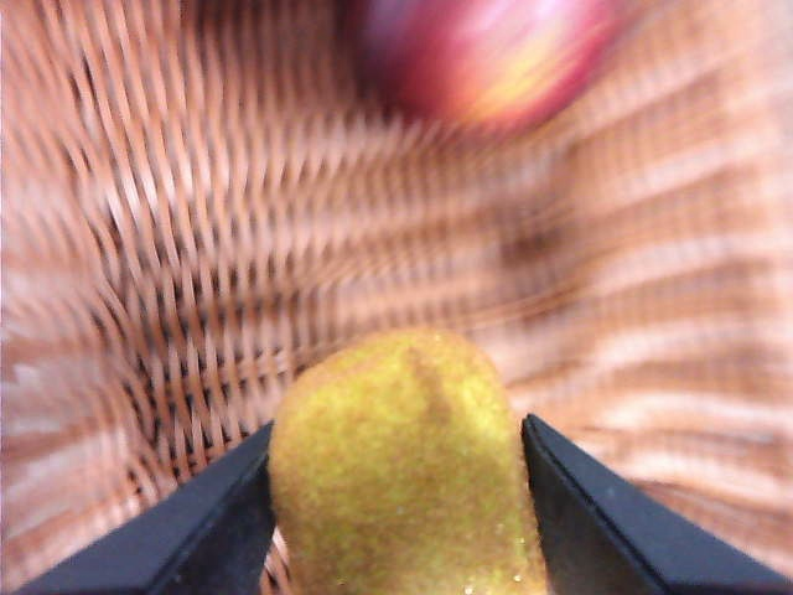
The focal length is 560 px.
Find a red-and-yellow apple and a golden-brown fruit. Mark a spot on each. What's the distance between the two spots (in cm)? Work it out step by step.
Red-and-yellow apple: at (490, 56), depth ≈ 11.4 cm
Golden-brown fruit: at (404, 464), depth ≈ 9.6 cm
Offset across the image ≈ 7.9 cm
Depth offset = 11.4 - 9.6 = 1.8 cm
Total distance = sqrt(offset across the image^2 + depth offset^2) = sqrt(7.9^2 + 1.8^2) = 8.1 cm
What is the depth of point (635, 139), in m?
0.141
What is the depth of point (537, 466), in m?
0.108
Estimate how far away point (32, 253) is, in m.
0.139
